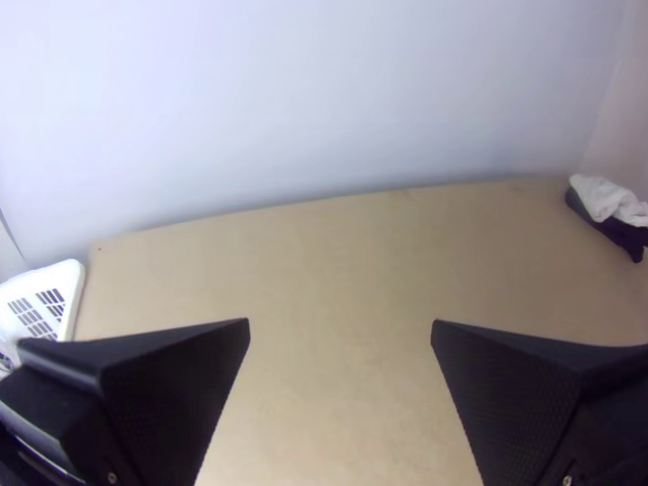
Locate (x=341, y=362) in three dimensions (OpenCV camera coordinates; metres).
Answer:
(0.019, 0.135, 0.333)

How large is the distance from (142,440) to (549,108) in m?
1.01

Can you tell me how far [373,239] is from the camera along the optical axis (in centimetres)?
48.7

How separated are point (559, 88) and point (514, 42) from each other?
259 millimetres

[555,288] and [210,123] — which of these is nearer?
[555,288]

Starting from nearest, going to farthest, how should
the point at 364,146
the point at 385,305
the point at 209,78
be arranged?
the point at 385,305, the point at 209,78, the point at 364,146

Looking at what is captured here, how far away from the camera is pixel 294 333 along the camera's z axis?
362mm

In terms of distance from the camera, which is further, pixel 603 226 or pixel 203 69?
pixel 603 226

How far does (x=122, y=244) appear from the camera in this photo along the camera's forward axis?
1.545 ft

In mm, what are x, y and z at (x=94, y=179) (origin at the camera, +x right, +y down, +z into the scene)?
(-475, -132, 501)

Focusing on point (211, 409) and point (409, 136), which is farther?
point (409, 136)

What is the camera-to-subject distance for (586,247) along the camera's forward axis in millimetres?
487

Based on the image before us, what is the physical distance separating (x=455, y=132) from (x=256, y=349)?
0.63m

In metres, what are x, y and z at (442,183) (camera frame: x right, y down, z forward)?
(0.302, -0.155, 0.747)

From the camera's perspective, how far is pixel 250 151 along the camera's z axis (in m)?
0.57

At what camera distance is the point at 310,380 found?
12.49 inches

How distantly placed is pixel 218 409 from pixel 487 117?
2.603ft

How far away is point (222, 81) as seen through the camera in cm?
46.4

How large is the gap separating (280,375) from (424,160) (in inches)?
22.71

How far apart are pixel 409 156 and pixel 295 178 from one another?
0.863 feet

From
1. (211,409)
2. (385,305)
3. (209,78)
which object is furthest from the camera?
(209,78)

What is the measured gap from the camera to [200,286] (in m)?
0.41

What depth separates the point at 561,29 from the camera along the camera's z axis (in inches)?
19.14
